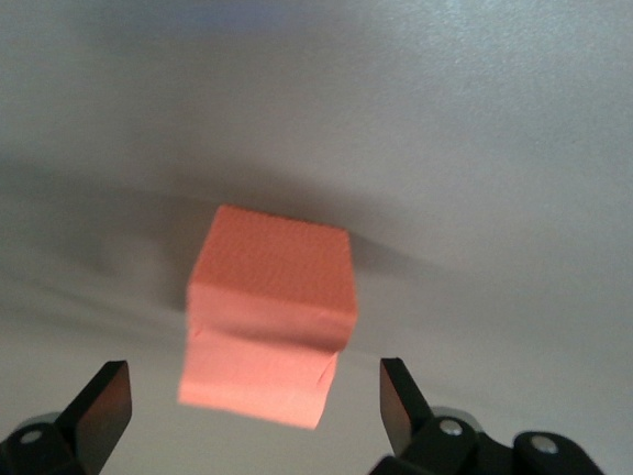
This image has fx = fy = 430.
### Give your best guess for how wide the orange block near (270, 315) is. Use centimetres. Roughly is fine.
6 centimetres.

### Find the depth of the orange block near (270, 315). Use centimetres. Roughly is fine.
15 centimetres.

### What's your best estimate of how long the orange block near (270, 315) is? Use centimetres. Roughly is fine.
8 centimetres.

